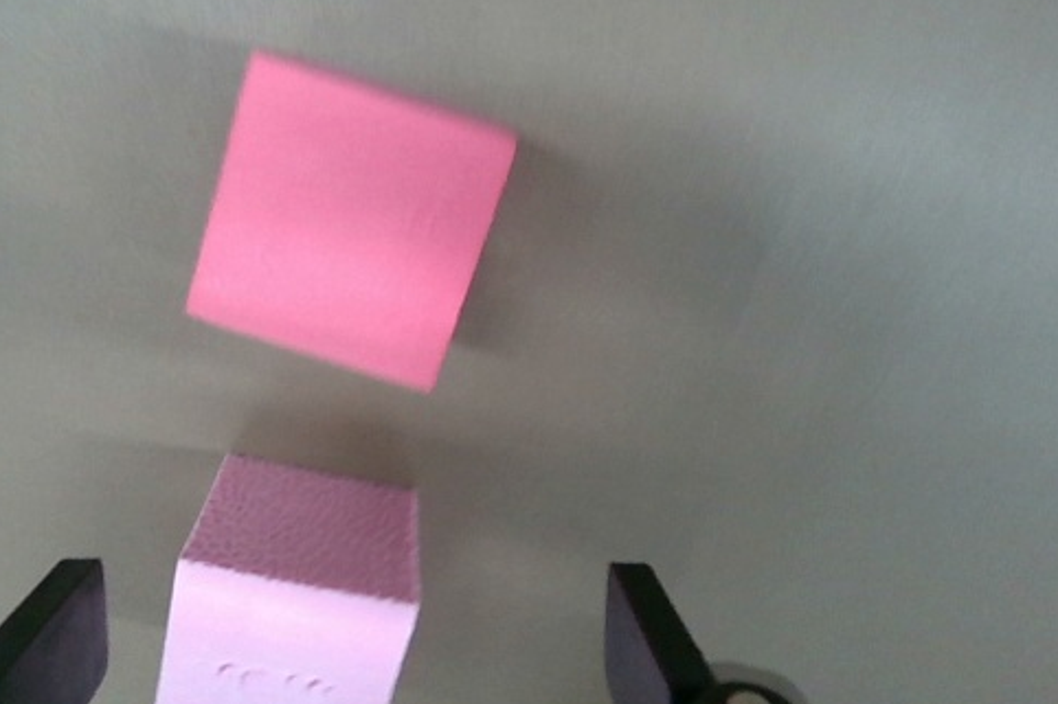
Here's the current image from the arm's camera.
Would the pink block near (361,191) go between two walls 0.1 m apart?
(a) No
(b) Yes
-> b
What's the camera depth reading for the pink block near (361,191)?
(a) 0.825 m
(b) 0.389 m
(c) 0.184 m
-> c
